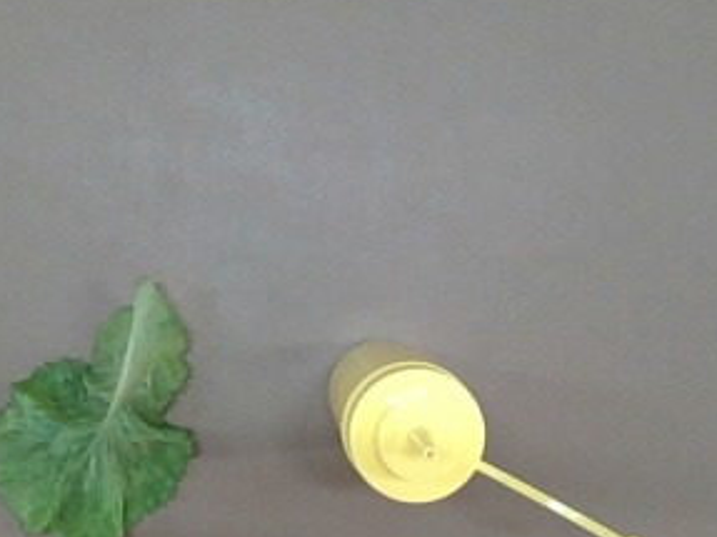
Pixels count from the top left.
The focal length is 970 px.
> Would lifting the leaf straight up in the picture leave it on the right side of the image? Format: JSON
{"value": "no"}
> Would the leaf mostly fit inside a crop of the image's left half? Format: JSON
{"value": "yes"}
